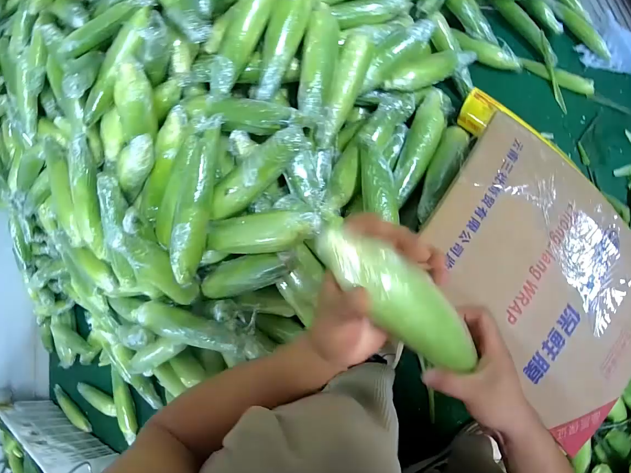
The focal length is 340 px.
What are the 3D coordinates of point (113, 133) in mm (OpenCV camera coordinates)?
(-338, -187, 489)

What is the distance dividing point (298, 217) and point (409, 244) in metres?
0.200

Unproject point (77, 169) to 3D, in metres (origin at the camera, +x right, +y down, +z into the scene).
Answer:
(-0.402, -0.125, 0.471)

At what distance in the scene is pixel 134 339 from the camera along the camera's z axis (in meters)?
0.530

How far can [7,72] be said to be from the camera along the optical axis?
499 mm

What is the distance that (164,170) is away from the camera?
1.614 ft

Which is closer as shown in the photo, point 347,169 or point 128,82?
point 128,82

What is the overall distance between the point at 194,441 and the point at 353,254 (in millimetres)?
243

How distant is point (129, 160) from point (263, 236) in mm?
229

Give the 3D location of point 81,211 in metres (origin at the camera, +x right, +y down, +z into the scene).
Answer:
(-0.414, -0.050, 0.499)

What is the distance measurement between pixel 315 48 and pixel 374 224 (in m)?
0.337

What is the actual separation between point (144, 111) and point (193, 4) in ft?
0.638

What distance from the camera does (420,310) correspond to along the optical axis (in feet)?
0.869

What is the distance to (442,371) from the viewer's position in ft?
0.937

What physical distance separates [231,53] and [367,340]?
430 millimetres

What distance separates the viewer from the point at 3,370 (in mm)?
900

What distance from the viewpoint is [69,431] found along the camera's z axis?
0.723 meters

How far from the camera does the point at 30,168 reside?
0.575 meters

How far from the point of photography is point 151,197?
1.688ft
